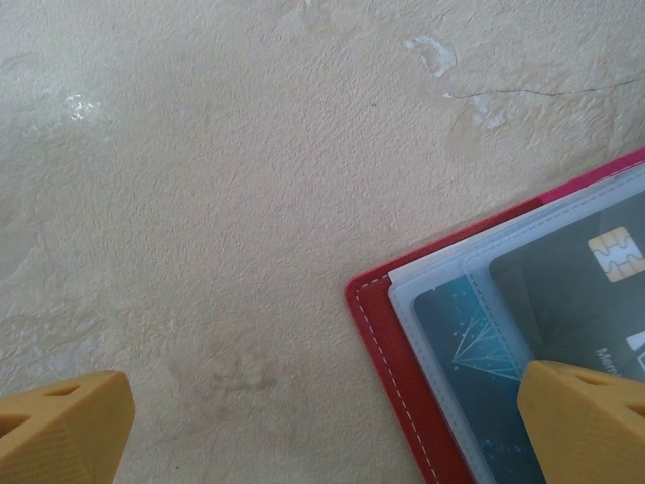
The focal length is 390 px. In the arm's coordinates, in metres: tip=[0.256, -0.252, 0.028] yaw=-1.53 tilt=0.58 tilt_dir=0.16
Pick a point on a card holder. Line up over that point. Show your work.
Card holder: pixel (388, 374)
Where the gripper would land: (325, 370)
Offset right in the image ≈ 0.017 m
Offset up in the image ≈ -0.001 m
Image right, in the arm's axes = (cos(yaw), sin(yaw)) = (cos(-1.53), sin(-1.53)) = (0.041, -0.999)
Image up, in the arm's axes = (-sin(yaw), cos(yaw)) = (0.999, 0.041)
Move = offset right · image right + offset up · image up = 0.017 · (0.041, -0.999) + (-0.001) · (0.999, 0.041) = (0.000, -0.017) m
Target = tip + move = (0.256, -0.252) + (0.000, -0.017) = (0.256, -0.269) m
Distance to move = √(0.000² + (-0.017)²) = 0.017 m
Lined up to begin with (within 0.02 m)? 0.017 < 0.02, so yes
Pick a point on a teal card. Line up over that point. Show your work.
Teal card: pixel (469, 353)
Where the gripper would land: (325, 370)
Offset right in the image ≈ 0.036 m
Offset up in the image ≈ 0.007 m
Image right, in the arm's axes = (cos(yaw), sin(yaw)) = (cos(-1.53), sin(-1.53)) = (0.041, -0.999)
Image up, in the arm's axes = (-sin(yaw), cos(yaw)) = (0.999, 0.041)
Move = offset right · image right + offset up · image up = 0.036 · (0.041, -0.999) + 0.007 · (0.999, 0.041) = (0.008, -0.036) m
Target = tip + move = (0.256, -0.252) + (0.008, -0.036) = (0.264, -0.288) m
Distance to move = √(0.008² + (-0.036)²) = 0.037 m
Lined up to begin with (within 0.02 m)? 0.037 ≥ 0.02, so no
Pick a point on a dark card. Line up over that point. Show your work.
Dark card: pixel (574, 292)
Where the gripper would land: (325, 370)
Offset right in the image ≈ 0.060 m
Offset up in the image ≈ 0.022 m
Image right, in the arm's axes = (cos(yaw), sin(yaw)) = (cos(-1.53), sin(-1.53)) = (0.041, -0.999)
Image up, in the arm's axes = (-sin(yaw), cos(yaw)) = (0.999, 0.041)
Move = offset right · image right + offset up · image up = 0.060 · (0.041, -0.999) + 0.022 · (0.999, 0.041) = (0.024, -0.059) m
Target = tip + move = (0.256, -0.252) + (0.024, -0.059) = (0.280, -0.311) m
Distance to move = √(0.024² + (-0.059)²) = 0.064 m
Lined up to begin with (within 0.02 m)? 0.064 ≥ 0.02, so no
